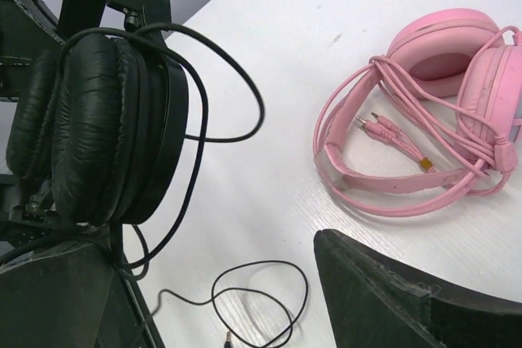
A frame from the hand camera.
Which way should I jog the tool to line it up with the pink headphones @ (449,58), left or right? right
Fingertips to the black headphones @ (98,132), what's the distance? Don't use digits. sixty-five millimetres
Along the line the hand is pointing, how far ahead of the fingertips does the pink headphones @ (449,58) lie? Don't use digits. two hundred thirty-six millimetres
